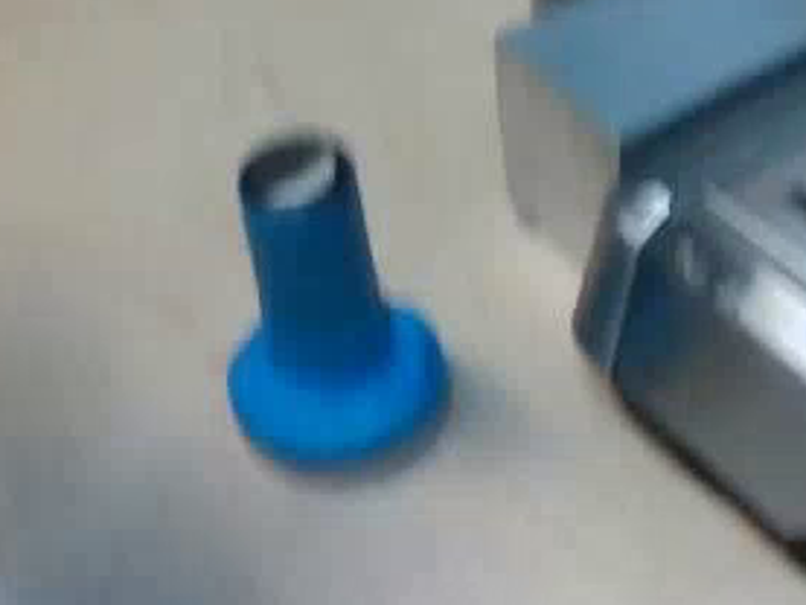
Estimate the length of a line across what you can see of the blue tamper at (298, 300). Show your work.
Real size ≈ 7.1 cm
Edges: (238, 175), (376, 460)
Size in pixels = √((376 - 238)² + (460 - 175)²) = 317 px
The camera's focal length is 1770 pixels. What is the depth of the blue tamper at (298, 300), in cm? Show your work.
Distance from the camera = focal length × real size / size in pixels = 1770 × 7.1 / 317 = 39.6 cm
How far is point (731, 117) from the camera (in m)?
0.394
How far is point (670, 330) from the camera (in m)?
0.366
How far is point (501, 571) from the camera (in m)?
0.375
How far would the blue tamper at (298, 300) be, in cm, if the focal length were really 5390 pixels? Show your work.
Distance from the camera = focal length × real size / size in pixels = 5390 × 7.1 / 317 = 120.7 cm
